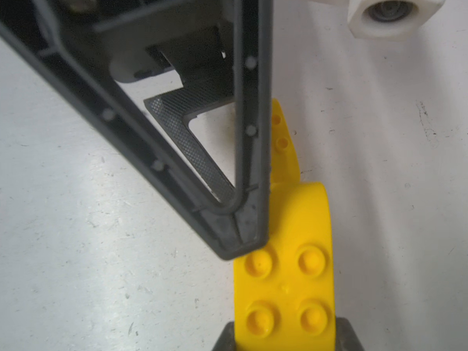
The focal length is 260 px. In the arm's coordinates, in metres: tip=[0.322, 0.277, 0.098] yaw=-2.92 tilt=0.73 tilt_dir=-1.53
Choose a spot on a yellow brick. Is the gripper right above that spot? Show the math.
Yellow brick: pixel (284, 303)
Where the gripper would land: (276, 331)
Offset right in the picture ≈ -0.001 m
Offset up in the picture ≈ 0.011 m
Picture right, in the arm's axes = (cos(yaw), sin(yaw)) = (cos(-2.92), sin(-2.92)) = (-0.976, -0.220)
Picture up, in the arm's axes = (-sin(yaw), cos(yaw)) = (0.220, -0.976)
Move = offset right × picture right + offset up × picture up = -0.001 × (-0.976, -0.220) + 0.011 × (0.220, -0.976) = (0.003, -0.011) m
Goal = tip + move = (0.322, 0.277) + (0.003, -0.011) = (0.325, 0.266) m
Distance to move = √(0.003² + (-0.011)²) = 0.011 m
Lined up (within 0.02 m)? 0.011 < 0.02, so yes
